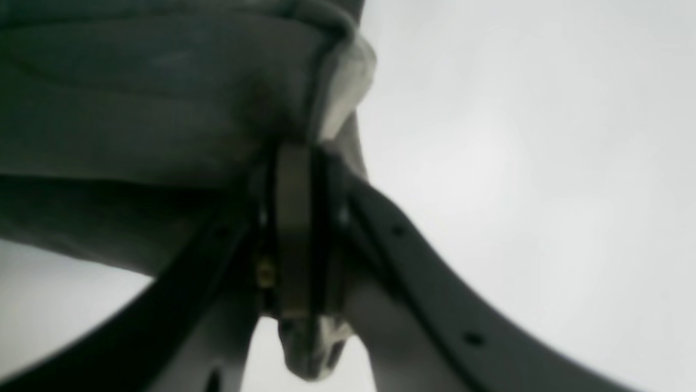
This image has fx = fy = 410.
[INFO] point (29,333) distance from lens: 17.2 centimetres
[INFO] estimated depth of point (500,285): 18.4 centimetres
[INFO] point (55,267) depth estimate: 17.0 centimetres
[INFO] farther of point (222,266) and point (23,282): point (23,282)
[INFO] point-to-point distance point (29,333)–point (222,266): 16.3 centimetres
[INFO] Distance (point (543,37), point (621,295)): 11.4 centimetres
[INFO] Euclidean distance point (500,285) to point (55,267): 19.3 centimetres
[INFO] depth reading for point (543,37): 16.7 centimetres
